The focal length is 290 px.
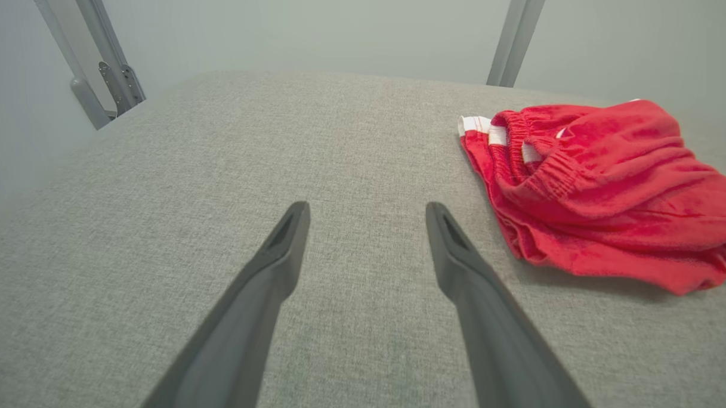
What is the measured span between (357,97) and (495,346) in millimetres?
318

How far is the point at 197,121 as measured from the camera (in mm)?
294

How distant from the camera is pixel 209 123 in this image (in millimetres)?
291

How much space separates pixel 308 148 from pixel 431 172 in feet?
0.355

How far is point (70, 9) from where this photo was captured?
67.7 cm

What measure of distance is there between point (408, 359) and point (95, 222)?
0.740 feet

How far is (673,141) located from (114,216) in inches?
15.27

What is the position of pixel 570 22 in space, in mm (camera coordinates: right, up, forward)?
(440, 383, 581)

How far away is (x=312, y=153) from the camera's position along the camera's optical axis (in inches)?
9.84

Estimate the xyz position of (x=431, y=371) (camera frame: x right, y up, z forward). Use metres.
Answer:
(0.033, -0.081, 0.142)

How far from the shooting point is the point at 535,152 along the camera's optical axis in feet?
0.682

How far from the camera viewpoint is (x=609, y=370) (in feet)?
0.464

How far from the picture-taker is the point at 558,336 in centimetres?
15.2

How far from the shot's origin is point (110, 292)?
0.530ft

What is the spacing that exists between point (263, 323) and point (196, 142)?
0.818 ft

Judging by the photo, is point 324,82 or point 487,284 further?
point 324,82

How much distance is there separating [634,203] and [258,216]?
8.94 inches

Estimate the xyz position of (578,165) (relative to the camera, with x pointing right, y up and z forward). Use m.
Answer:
(0.121, 0.022, 0.160)

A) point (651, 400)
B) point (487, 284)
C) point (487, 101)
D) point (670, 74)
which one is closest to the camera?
point (487, 284)

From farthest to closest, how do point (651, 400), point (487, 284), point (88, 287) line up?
point (88, 287), point (651, 400), point (487, 284)

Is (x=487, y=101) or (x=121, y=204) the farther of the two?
(x=487, y=101)

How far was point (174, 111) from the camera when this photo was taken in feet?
1.033
